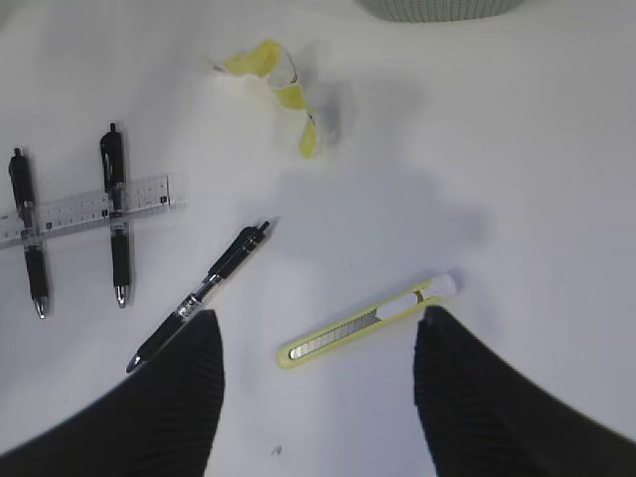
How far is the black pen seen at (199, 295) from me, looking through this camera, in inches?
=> It's 13.8 inches away.
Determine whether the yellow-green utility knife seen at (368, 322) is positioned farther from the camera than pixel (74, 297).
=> No.
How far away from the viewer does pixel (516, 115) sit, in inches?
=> That's 12.8 inches.
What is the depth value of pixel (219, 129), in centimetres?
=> Around 38.1 centimetres.
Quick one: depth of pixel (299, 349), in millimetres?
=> Its depth is about 326 millimetres.
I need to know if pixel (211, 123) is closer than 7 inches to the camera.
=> No.
